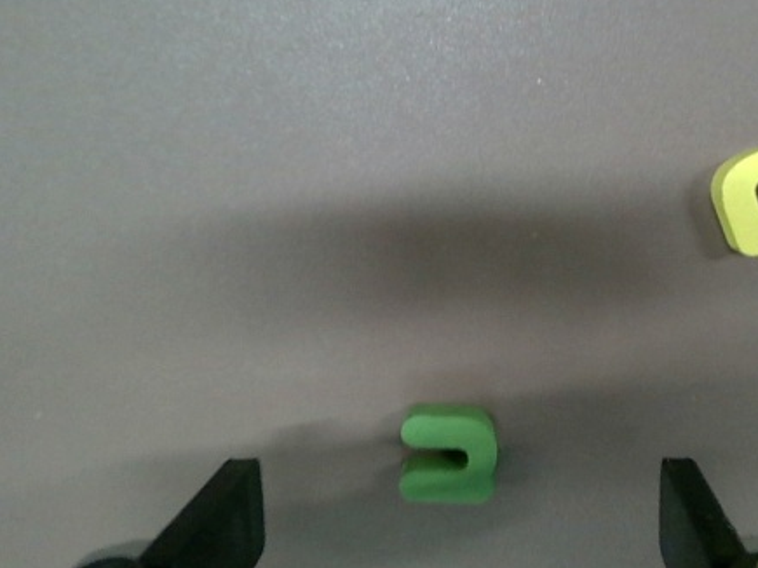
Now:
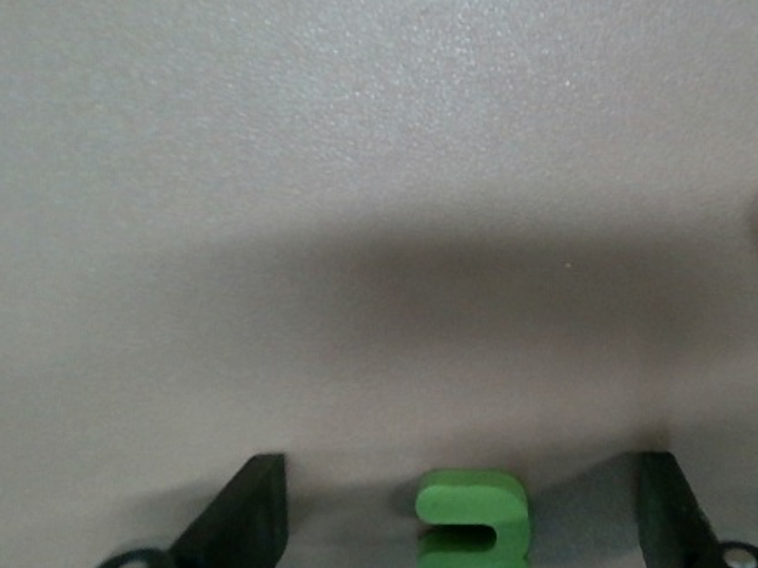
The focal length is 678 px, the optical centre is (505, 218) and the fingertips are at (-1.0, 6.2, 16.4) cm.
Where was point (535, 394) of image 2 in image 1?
[504, 343]
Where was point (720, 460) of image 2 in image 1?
[657, 402]
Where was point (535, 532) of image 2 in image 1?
[501, 455]
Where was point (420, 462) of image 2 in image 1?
[405, 396]
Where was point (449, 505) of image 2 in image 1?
[429, 432]
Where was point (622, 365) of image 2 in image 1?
[579, 321]
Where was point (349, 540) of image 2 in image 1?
[341, 461]
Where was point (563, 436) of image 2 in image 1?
[527, 378]
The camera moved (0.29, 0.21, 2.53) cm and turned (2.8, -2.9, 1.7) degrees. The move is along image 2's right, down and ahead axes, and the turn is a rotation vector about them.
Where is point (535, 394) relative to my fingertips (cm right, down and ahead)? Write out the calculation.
Match in image 1: (504, 343)
Lens distortion: small
Corrected for the turn = (504, 343) rotated by (-2.8, 2.9, -1.7) degrees = (543, 377)
Parallax in y = 377 - 394 = -17 px
Pixels from centre = 377 - 218 = 159 px
Depth = (focal length * move down - pixels from centre * move ahead) / parallax = (678 * 0.21 - 159 * 2.53) / (-17) = (142.38 - 402.27) / (-17) = -259.89 / (-17) = 15.3 cm
Right of the camera = (x - centre x) * depth / focal length = (535 - 505) * 15.3 / 678 = 0.7 cm
Down from the camera = (y - centre y) * depth / focal length = (394 - 218) * 15.3 / 678 = 4.0 cm
From the fingertips = (right, down, depth) - fingertips = (0.7, 4.0, 15.3) - (-1.0, 6.2, 16.4) = (1.7, -2.2, -1.1) cm
Would closing now pinch that exact spot? no
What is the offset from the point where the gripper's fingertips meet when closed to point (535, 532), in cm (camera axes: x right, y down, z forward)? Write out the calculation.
Match in image 1: (501, 455)
Lens distortion: small
Corrected for the turn = (501, 455) rotated by (-2.8, 2.9, -1.7) degrees = (543, 493)
Parallax in y = 493 - 532 = -39 px
Pixels from centre = 493 - 218 = 275 px
Depth = (focal length * move down - pixels from centre * move ahead) / parallax = (678 * 0.21 - 275 * 2.53) / (-39) = (142.38 - 695.75) / (-39) = -553.37 / (-39) = 14.2 cm
Right of the camera = (x - centre x) * depth / focal length = (535 - 505) * 14.2 / 678 = 0.6 cm
Down from the camera = (y - centre y) * depth / focal length = (532 - 218) * 14.2 / 678 = 6.6 cm
From the fingertips = (right, down, depth) - fingertips = (0.6, 6.6, 14.2) - (-1.0, 6.2, 16.4) = (1.6, 0.4, -2.2) cm
Would closing now pinch that exact spot? yes
